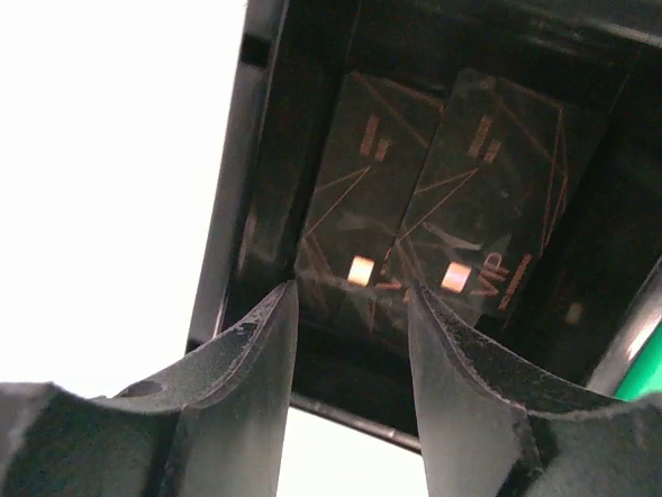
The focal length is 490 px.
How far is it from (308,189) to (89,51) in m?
0.114

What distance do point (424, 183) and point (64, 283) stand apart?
0.642 ft

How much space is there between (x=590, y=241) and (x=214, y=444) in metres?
0.138

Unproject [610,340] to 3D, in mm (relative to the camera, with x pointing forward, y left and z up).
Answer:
(121, -73, -24)

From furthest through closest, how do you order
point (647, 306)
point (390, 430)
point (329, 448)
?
point (329, 448) > point (390, 430) > point (647, 306)

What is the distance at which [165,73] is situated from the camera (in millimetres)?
206

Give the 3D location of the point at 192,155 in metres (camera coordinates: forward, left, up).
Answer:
(0.216, 0.061, 0.041)

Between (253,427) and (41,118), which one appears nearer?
(253,427)

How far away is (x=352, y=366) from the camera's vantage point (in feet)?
0.709

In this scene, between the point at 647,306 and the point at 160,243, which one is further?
the point at 160,243

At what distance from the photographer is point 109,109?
0.218 m

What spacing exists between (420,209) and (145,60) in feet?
0.430

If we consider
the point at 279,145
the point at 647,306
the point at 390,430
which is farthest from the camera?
the point at 390,430

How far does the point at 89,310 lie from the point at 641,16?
0.267 meters

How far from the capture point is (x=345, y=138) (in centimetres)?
18.5

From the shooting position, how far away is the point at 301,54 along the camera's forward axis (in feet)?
0.426

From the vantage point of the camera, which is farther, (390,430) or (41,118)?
(41,118)

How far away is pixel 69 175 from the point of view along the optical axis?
0.235 metres

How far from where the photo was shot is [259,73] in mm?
114

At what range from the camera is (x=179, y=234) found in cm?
23.3

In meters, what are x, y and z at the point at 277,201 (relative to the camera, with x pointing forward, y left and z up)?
(0.160, 0.017, 0.015)

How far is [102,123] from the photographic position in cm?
22.1
